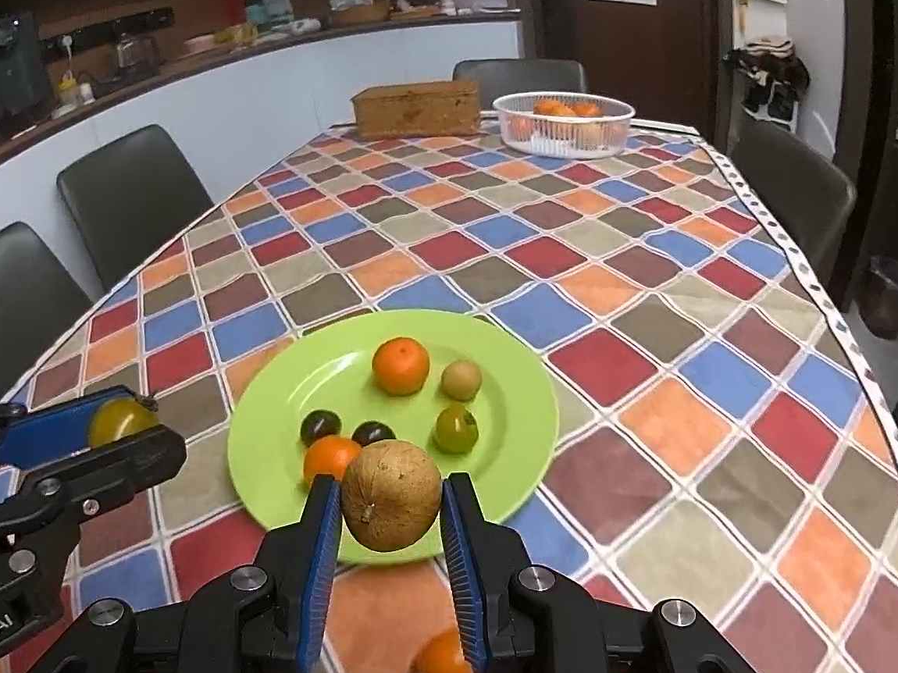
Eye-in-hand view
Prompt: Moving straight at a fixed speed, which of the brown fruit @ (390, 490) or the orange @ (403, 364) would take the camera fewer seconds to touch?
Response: the brown fruit

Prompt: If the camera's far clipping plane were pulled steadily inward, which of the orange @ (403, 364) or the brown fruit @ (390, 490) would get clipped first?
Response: the orange

